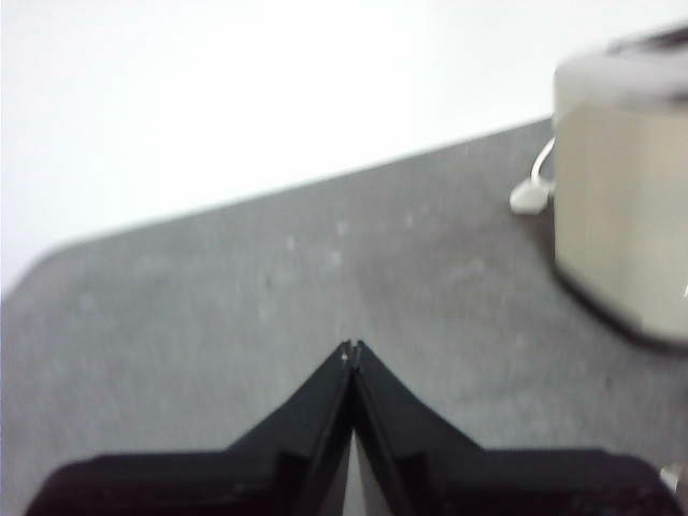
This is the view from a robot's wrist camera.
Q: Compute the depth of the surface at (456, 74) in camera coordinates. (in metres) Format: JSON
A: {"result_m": 0.735}
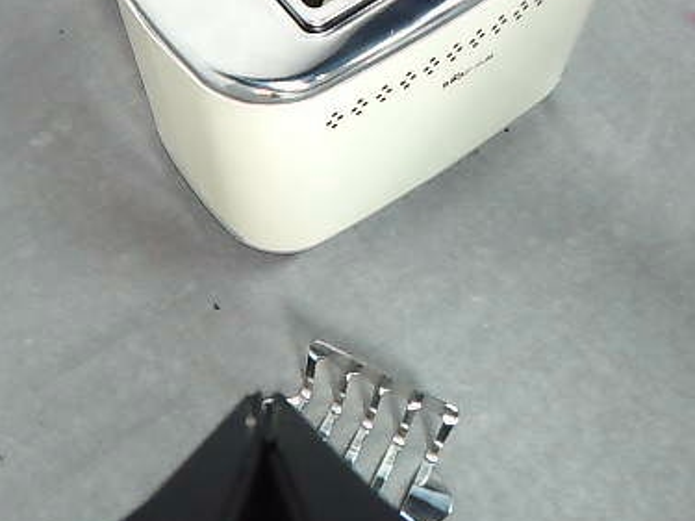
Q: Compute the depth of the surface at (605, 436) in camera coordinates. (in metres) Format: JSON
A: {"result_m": 0.477}
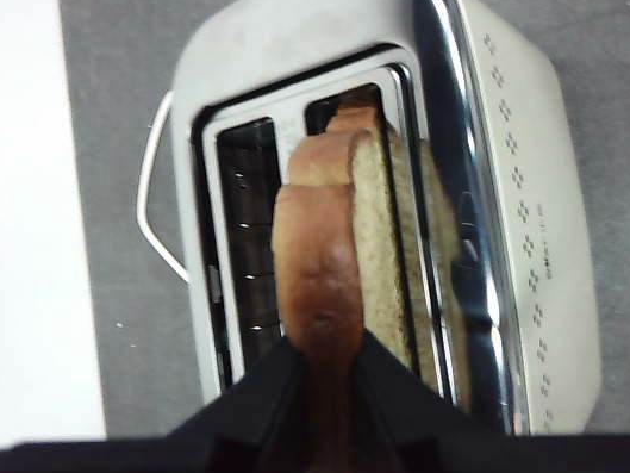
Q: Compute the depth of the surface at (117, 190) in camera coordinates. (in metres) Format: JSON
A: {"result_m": 0.600}
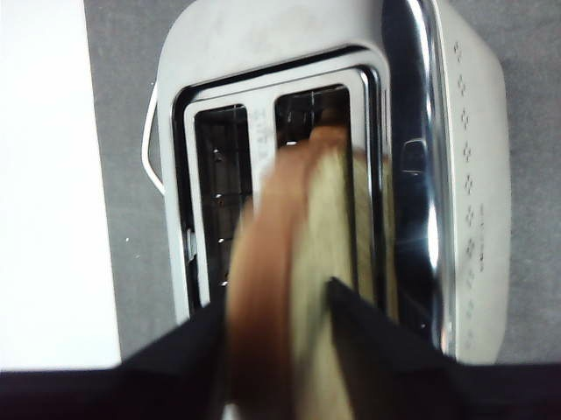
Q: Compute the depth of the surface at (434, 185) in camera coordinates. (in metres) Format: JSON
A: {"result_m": 0.142}
